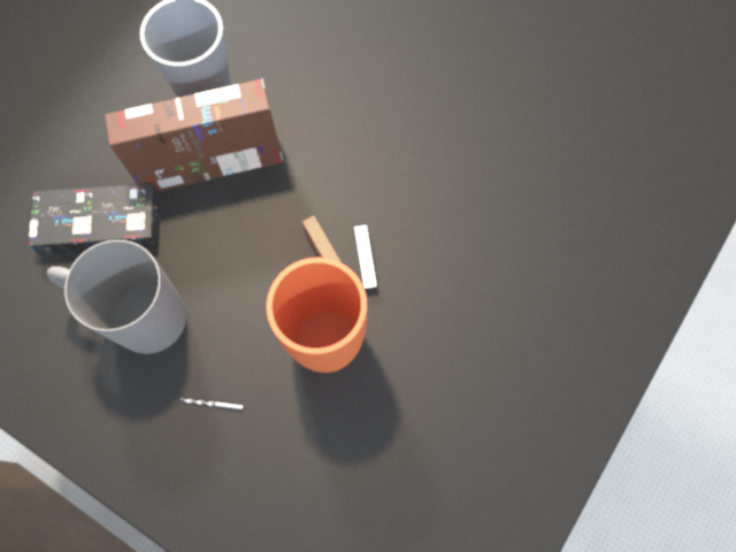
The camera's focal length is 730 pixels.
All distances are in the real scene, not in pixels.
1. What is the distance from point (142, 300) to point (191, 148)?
6 inches.
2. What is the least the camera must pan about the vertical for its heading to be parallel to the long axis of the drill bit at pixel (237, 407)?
81°.
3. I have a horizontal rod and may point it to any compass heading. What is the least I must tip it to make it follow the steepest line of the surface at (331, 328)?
0°.
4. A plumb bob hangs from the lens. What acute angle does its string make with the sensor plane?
72°.
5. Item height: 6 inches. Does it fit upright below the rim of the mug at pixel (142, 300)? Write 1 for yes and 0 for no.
0
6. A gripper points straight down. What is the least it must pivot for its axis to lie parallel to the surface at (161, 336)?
3°.
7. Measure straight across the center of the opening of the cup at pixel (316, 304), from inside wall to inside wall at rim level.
3 inches.
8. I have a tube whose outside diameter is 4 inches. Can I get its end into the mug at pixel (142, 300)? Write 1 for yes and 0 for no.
0
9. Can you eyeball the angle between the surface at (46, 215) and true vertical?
90°.
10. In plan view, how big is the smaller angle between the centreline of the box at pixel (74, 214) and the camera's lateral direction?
4°.
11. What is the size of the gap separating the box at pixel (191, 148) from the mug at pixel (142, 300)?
4 inches.
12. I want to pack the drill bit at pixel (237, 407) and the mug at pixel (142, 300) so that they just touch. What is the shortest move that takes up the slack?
2 inches.
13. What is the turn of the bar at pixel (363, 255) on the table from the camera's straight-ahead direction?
7°.
